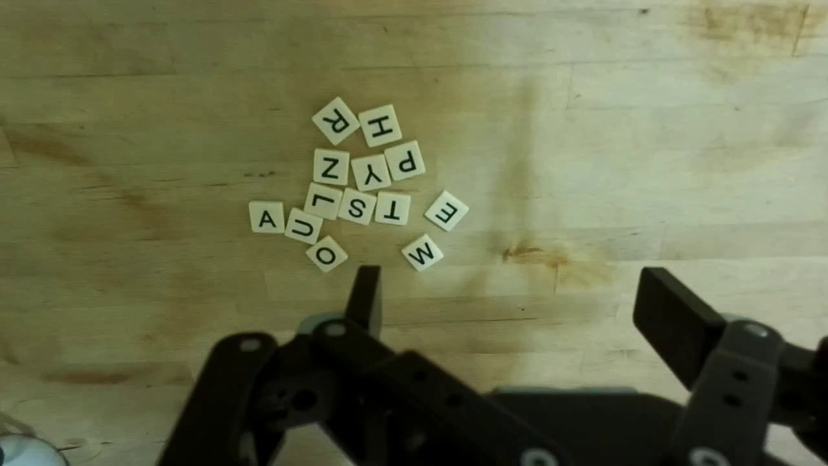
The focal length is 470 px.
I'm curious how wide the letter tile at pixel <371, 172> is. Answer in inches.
0.7 inches.

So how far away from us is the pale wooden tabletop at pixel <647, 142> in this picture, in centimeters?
25.5 centimeters.

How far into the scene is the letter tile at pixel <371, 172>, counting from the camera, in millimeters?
258 millimeters.

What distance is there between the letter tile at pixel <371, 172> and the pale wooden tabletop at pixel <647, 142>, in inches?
5.9 inches.

